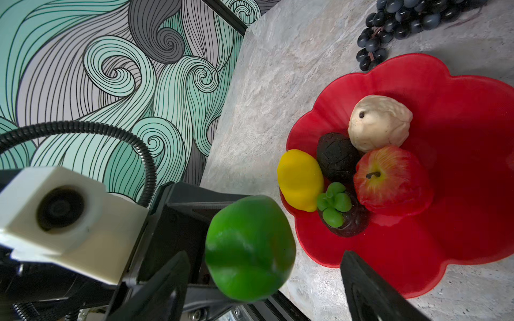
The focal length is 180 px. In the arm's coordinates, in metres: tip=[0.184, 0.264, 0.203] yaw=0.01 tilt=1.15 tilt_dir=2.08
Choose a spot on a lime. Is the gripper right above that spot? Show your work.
Lime: pixel (250, 247)
Spot straight below the gripper: (262, 261)
Error right in the image ≈ 0.011 m (measured in the arm's xy plane; from this camera angle, the point appears left of the landing spot)
Error up in the image ≈ 0.006 m
Image right, in the arm's axes = (cos(yaw), sin(yaw)) = (cos(0.01), sin(0.01)) = (1.000, 0.010)
Image up, in the arm's axes = (-sin(yaw), cos(yaw)) = (-0.010, 1.000)
Move = error right × image right + error up × image up = 0.011 × (1.000, 0.010) + 0.006 × (-0.010, 1.000) = (0.011, 0.006) m
Goal = tip + move = (0.184, 0.264) + (0.011, 0.006) = (0.195, 0.270) m
Length of the move = √(0.011² + 0.006²) = 0.013 m
Lined up (within 0.02 m)? 0.013 < 0.02, so yes
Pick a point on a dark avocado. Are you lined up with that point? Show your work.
Dark avocado: pixel (336, 157)
Spot straight below the gripper: (262, 261)
Error right in the image ≈ -0.010 m (measured in the arm's xy plane; from this camera angle, the point appears right of the landing spot)
Error up in the image ≈ 0.112 m
Image right, in the arm's axes = (cos(yaw), sin(yaw)) = (cos(0.01), sin(0.01)) = (1.000, 0.010)
Image up, in the arm's axes = (-sin(yaw), cos(yaw)) = (-0.010, 1.000)
Move = error right × image right + error up × image up = -0.010 × (1.000, 0.010) + 0.112 × (-0.010, 1.000) = (-0.011, 0.112) m
Goal = tip + move = (0.184, 0.264) + (-0.011, 0.112) = (0.173, 0.376) m
Length of the move = √((-0.011)² + 0.112²) = 0.113 m
Lined up (within 0.02 m)? 0.113 ≥ 0.02, so no
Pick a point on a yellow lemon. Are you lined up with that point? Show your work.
Yellow lemon: pixel (300, 183)
Spot straight below the gripper: (262, 261)
Error right in the image ≈ -0.058 m (measured in the arm's xy plane; from this camera angle, the point appears right of the landing spot)
Error up in the image ≈ 0.087 m
Image right, in the arm's axes = (cos(yaw), sin(yaw)) = (cos(0.01), sin(0.01)) = (1.000, 0.010)
Image up, in the arm's axes = (-sin(yaw), cos(yaw)) = (-0.010, 1.000)
Move = error right × image right + error up × image up = -0.058 × (1.000, 0.010) + 0.087 × (-0.010, 1.000) = (-0.059, 0.086) m
Goal = tip + move = (0.184, 0.264) + (-0.059, 0.086) = (0.125, 0.350) m
Length of the move = √((-0.059)² + 0.086²) = 0.104 m
Lined up (within 0.02 m)? 0.104 ≥ 0.02, so no
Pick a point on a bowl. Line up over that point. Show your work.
Bowl: pixel (458, 250)
Spot straight below the gripper: (262, 261)
Error right in the image ≈ 0.069 m
Error up in the image ≈ 0.007 m
Image right, in the arm's axes = (cos(yaw), sin(yaw)) = (cos(0.01), sin(0.01)) = (1.000, 0.010)
Image up, in the arm's axes = (-sin(yaw), cos(yaw)) = (-0.010, 1.000)
Move = error right × image right + error up × image up = 0.069 × (1.000, 0.010) + 0.007 × (-0.010, 1.000) = (0.069, 0.008) m
Goal = tip + move = (0.184, 0.264) + (0.069, 0.008) = (0.253, 0.272) m
Length of the move = √(0.069² + 0.008²) = 0.069 m
Lined up already (within 0.02 m)? 0.069 ≥ 0.02, so no
